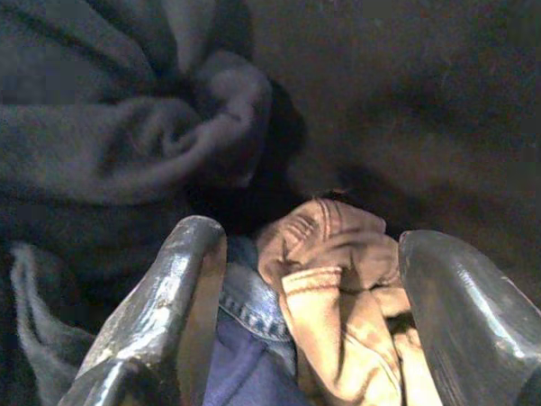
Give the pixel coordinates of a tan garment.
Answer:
[339,277]

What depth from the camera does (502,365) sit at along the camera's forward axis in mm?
57

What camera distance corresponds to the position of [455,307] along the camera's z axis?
6.9cm

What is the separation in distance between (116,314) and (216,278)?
26 millimetres

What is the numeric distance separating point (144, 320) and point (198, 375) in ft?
0.058

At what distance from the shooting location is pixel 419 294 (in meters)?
0.091

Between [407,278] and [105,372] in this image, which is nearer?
[105,372]

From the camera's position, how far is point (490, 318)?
61 millimetres

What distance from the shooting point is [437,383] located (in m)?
0.081

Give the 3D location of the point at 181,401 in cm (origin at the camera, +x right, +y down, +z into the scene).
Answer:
(-1.5, 3.3, 6.0)

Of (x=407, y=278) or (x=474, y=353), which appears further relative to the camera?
(x=407, y=278)

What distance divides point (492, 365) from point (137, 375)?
5.7cm

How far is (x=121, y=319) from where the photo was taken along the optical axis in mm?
64

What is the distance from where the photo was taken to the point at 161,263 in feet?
0.244

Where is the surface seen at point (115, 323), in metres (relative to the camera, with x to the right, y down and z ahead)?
(-0.027, 0.021, 0.063)

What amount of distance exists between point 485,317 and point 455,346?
0.041ft

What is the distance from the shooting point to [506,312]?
0.061 m
